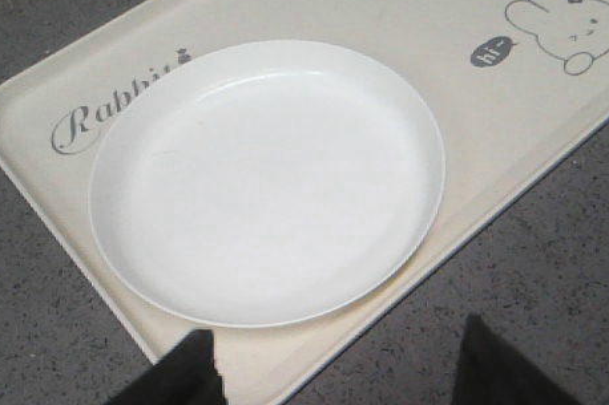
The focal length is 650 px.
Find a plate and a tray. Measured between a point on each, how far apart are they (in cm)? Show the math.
Plate: pixel (269, 182), depth ≈ 35.3 cm
Tray: pixel (525, 40), depth ≈ 40.1 cm
Offset in the image plane ≈ 17.6 cm
Depth offset = 40.1 − 35.3 = 4.8 cm
Straight-line distance = √(offset in the image plane² + depth offset²) = √(17.6² + 4.8²) = 18.2 cm
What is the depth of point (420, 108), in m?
0.355
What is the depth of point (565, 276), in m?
0.316
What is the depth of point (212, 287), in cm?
32.1
